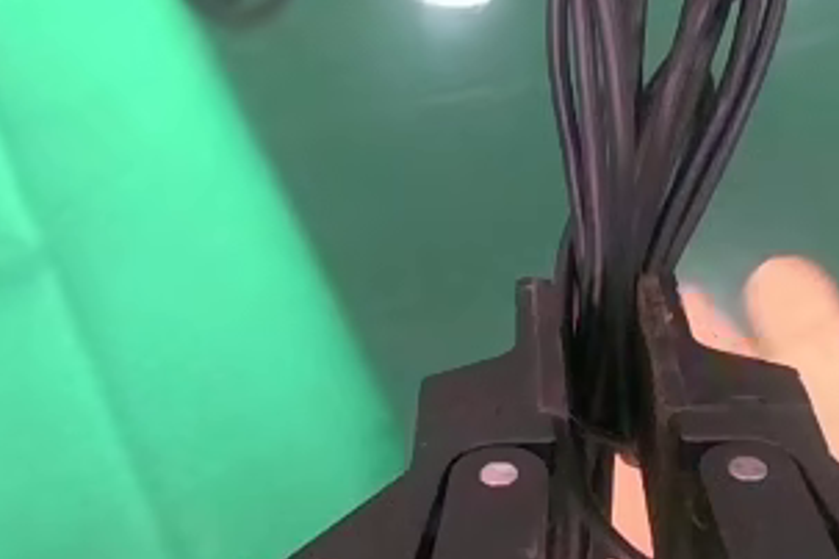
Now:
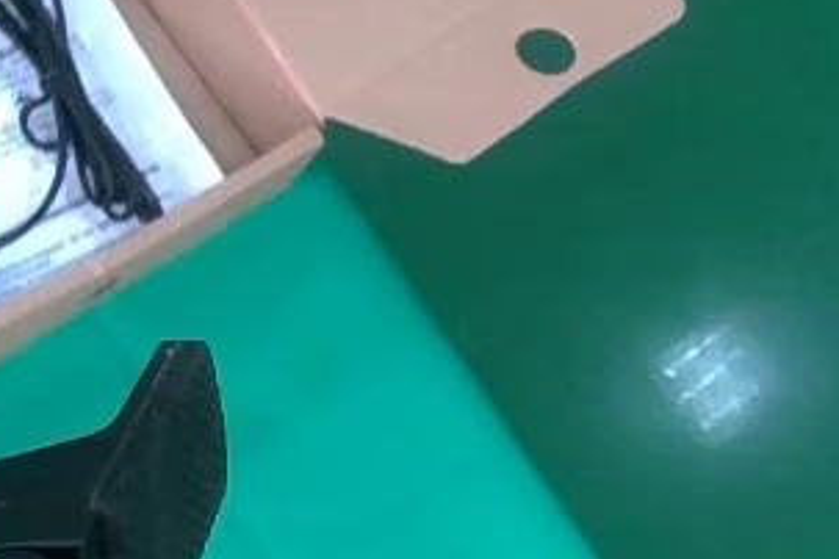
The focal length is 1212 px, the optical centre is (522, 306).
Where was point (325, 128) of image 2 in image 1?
out of view
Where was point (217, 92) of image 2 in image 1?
out of view
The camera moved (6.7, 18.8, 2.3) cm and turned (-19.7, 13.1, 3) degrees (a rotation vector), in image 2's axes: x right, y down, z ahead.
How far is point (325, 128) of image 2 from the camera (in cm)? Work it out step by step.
Same point in image 1: out of view, so can't triangulate
Estimated depth ≈ 46.2 cm
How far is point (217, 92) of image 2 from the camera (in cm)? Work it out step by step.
Same point in image 1: out of view, so can't triangulate
Estimated depth ≈ 47.5 cm
